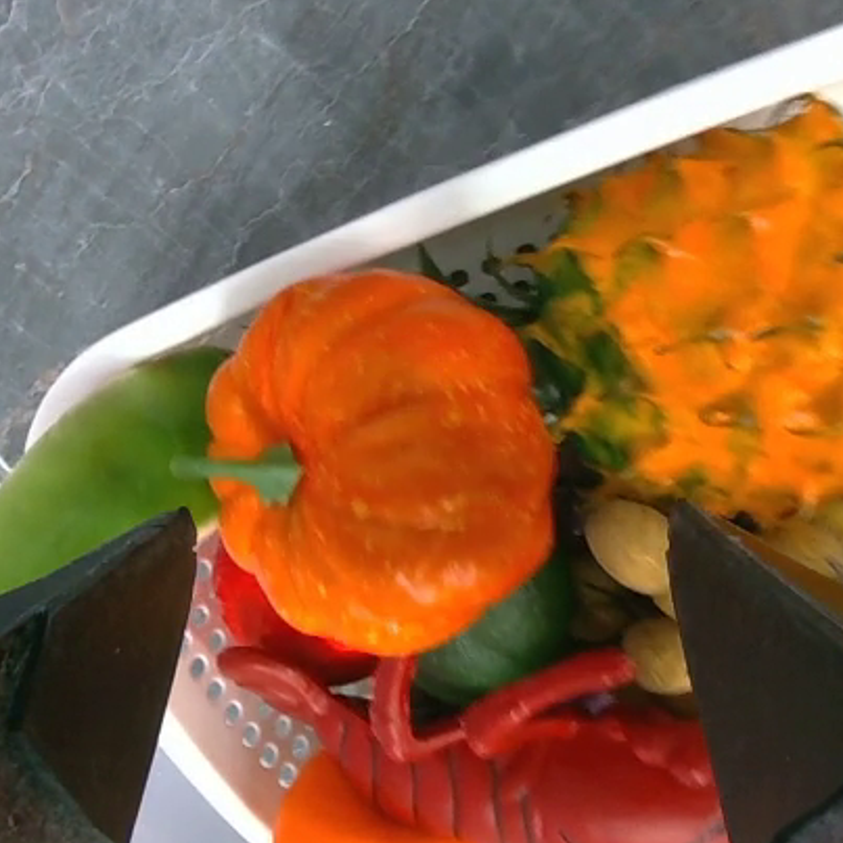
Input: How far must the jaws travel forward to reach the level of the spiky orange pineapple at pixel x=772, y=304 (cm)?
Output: I'd say 4.5 centimetres.
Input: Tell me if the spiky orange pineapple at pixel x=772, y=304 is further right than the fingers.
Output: yep
